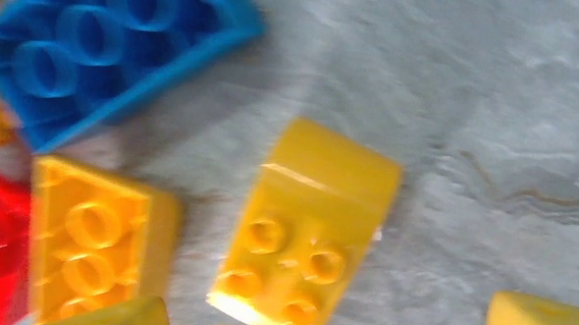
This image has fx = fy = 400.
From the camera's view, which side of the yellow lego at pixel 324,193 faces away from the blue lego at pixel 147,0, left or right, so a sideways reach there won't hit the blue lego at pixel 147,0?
Right

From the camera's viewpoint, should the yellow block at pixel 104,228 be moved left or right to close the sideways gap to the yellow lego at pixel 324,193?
Right

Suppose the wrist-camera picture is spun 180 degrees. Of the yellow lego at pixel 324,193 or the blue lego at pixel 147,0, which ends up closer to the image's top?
The yellow lego

